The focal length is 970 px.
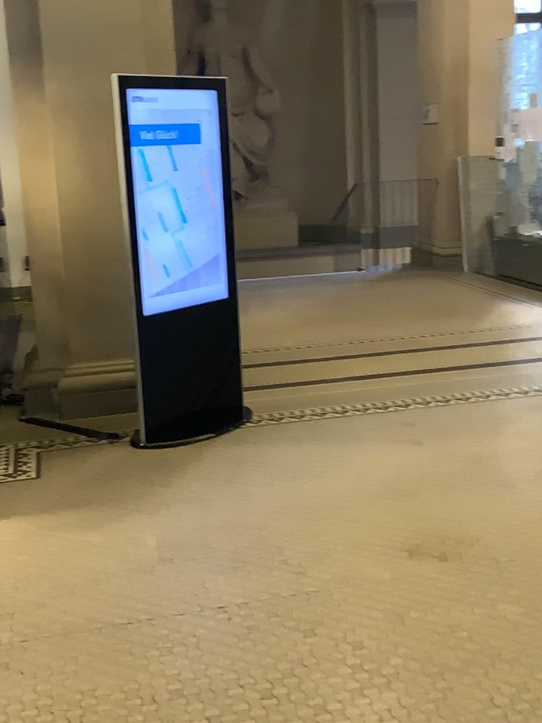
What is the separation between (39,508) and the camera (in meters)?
4.11

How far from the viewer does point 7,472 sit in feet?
14.9

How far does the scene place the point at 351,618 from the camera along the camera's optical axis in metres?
3.08

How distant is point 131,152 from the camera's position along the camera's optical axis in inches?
181

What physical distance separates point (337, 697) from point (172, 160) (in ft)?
9.87

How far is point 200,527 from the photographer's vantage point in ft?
12.7

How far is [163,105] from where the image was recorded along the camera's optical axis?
4.78m

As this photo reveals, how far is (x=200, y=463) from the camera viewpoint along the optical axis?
4591 mm

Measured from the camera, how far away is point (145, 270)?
4.77m

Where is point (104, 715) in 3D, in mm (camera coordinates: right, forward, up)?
(-443, 2638, -939)

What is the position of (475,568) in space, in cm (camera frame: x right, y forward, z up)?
(71, 337, -72)

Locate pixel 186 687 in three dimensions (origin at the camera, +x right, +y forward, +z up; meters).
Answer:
(-0.23, 2.75, -0.91)

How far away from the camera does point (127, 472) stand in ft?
14.8
